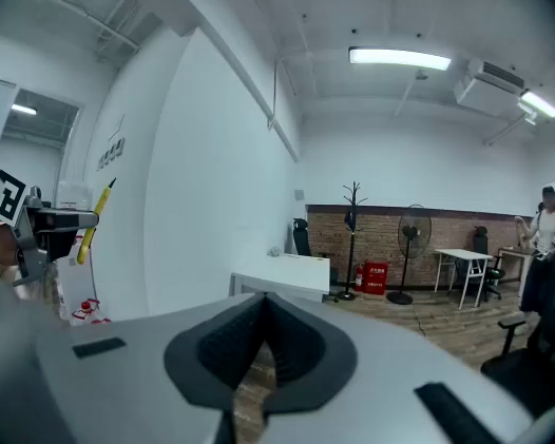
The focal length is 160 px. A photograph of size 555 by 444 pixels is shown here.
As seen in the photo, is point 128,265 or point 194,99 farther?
point 194,99

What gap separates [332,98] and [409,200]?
2194mm

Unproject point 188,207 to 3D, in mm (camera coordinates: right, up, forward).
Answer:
(-402, 64, 655)

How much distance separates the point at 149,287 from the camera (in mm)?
480

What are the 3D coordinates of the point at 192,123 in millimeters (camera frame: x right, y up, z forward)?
(-393, 460, 610)

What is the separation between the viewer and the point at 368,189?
254.8cm

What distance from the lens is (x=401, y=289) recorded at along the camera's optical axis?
85.59 inches

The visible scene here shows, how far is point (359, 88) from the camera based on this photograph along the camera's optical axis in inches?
80.16

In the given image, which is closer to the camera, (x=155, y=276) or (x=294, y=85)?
(x=155, y=276)

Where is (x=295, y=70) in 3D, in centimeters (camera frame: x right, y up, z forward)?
(32.5, 229.1, 184.3)

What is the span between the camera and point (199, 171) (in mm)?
701

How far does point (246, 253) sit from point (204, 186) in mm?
654

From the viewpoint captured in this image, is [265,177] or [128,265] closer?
[128,265]

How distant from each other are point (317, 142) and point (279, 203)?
1696 millimetres

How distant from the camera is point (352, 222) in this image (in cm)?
234.5

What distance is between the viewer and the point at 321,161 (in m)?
2.78

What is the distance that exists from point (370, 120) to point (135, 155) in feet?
11.46

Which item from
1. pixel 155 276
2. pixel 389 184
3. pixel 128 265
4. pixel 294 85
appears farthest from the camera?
pixel 389 184

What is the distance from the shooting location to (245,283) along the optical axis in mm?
1021

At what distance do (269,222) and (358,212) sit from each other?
6.241ft

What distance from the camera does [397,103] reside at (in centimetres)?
208.5

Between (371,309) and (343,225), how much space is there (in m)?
1.47

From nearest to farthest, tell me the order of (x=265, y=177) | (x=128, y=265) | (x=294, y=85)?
1. (x=128, y=265)
2. (x=265, y=177)
3. (x=294, y=85)
